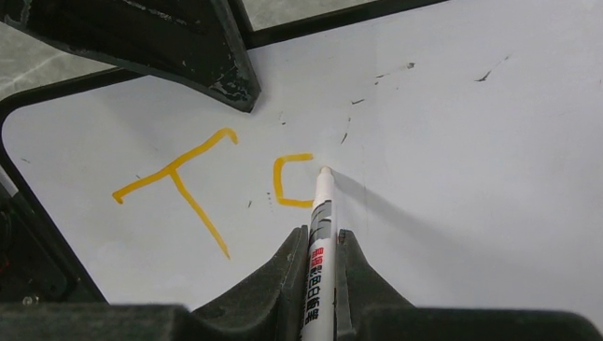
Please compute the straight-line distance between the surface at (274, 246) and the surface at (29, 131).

Estimated: 0.12 metres.

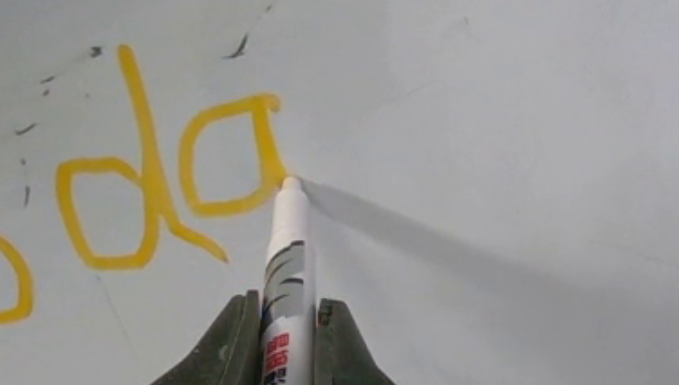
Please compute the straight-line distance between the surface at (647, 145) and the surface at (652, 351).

Estimated: 0.06 metres.

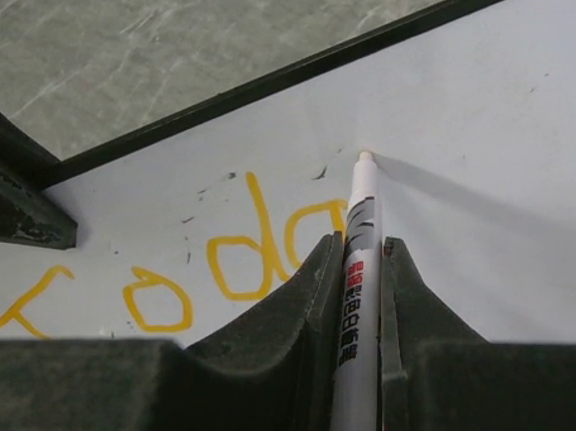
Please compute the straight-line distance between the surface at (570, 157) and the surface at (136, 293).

Estimated: 0.18 metres.

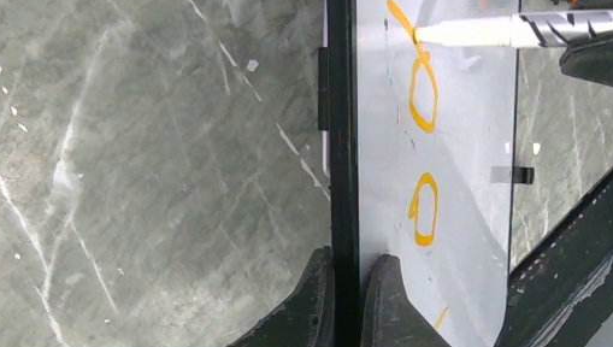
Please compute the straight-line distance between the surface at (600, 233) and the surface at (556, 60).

Estimated: 0.17 metres.

